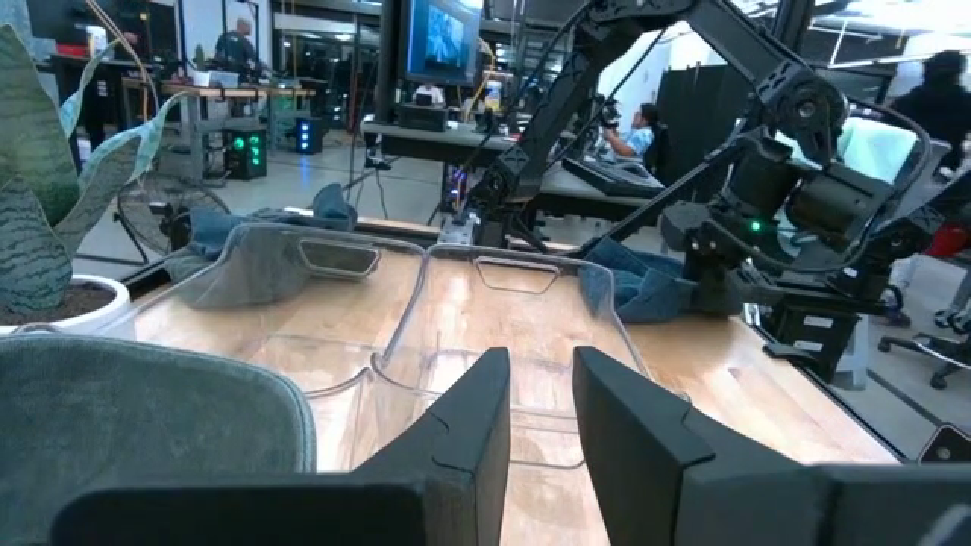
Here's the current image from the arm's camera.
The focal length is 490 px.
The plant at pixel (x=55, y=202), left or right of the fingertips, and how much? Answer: 277 mm to the left
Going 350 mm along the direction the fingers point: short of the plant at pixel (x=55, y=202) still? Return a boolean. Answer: false
